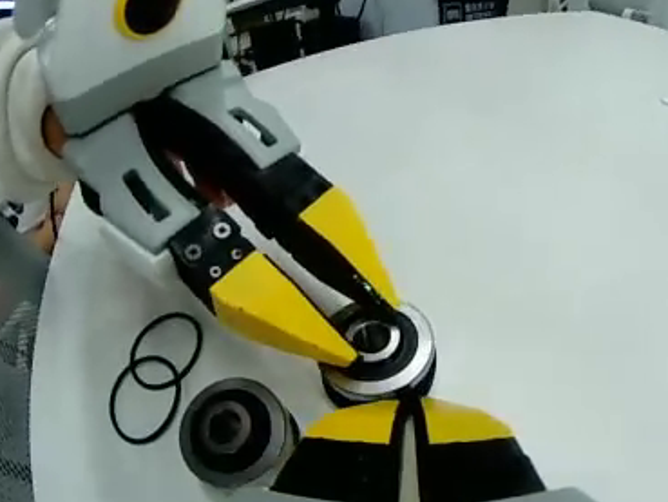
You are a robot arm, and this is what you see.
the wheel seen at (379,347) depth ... 124 mm
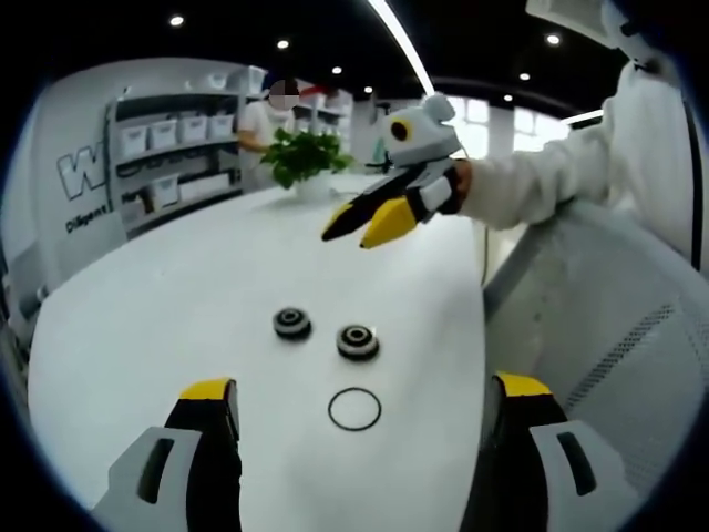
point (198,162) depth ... 2079 mm
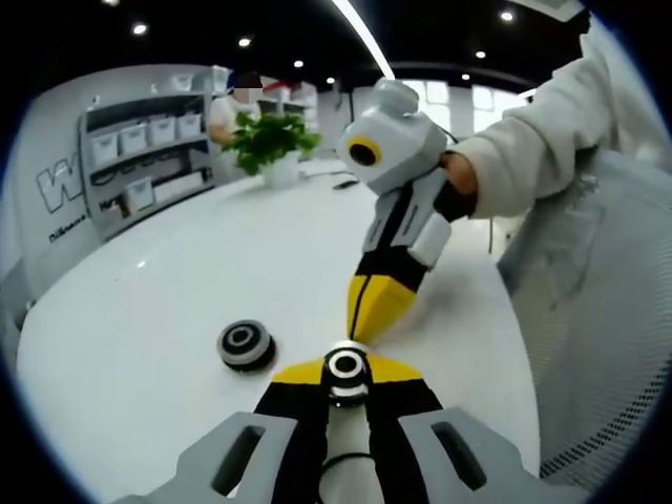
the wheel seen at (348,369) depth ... 127 mm
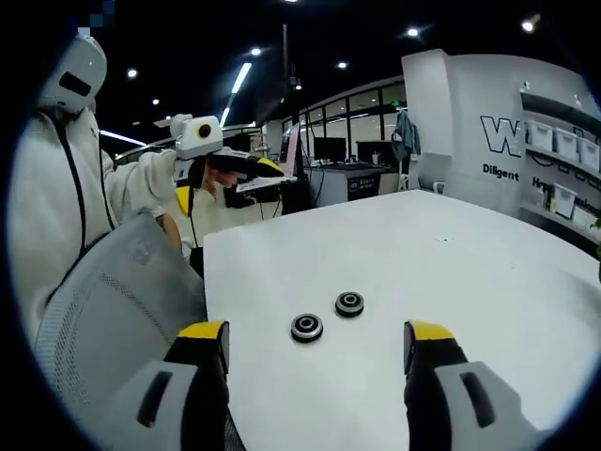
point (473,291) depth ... 265 mm
